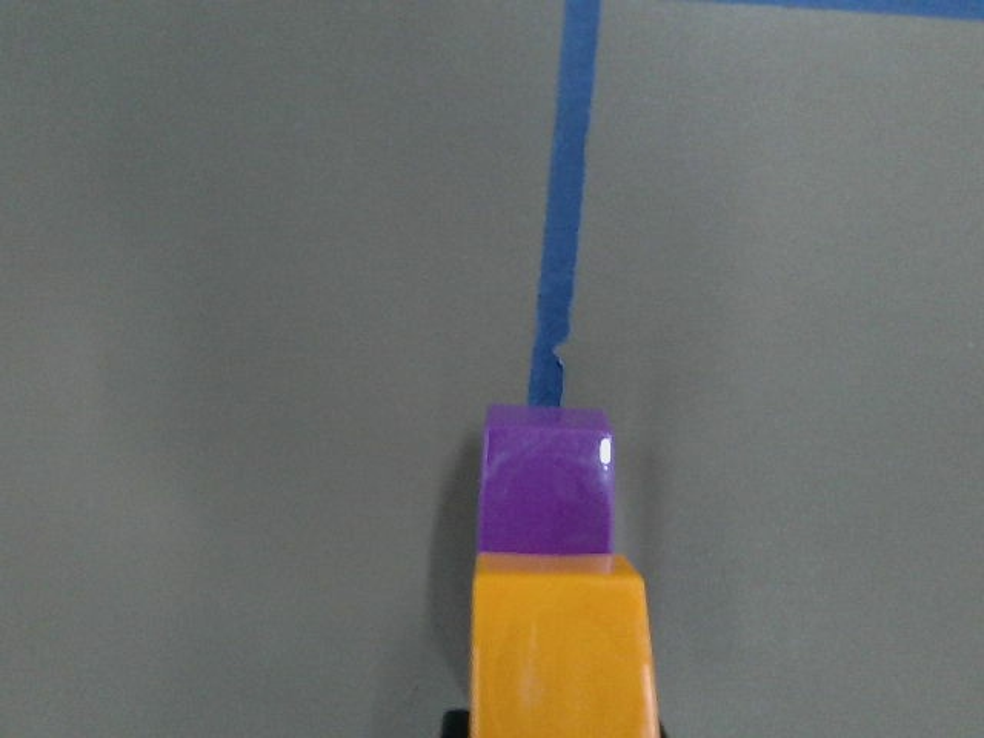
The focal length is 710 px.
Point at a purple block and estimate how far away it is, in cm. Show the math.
Position in the image: (548, 469)
Endpoints: (482, 477), (613, 484)
Size in pixels = √((613 − 482)² + (484 − 477)²) = 131 px
Real size ≈ 3.0 cm
Distance = focal length × real size ÷ size in pixels = 710 × 3.0 ÷ 131 = 16.3 cm
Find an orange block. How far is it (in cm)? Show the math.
Position in the image: (561, 649)
Endpoints: (472, 645), (651, 645)
Size in pixels = 651 − 472 = 179 px
Real size ≈ 3.1 cm
Distance = focal length × real size ÷ size in pixels = 710 × 3.1 ÷ 179 = 12.3 cm
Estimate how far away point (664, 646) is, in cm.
20.4
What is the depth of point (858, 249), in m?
0.197
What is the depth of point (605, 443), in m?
0.163
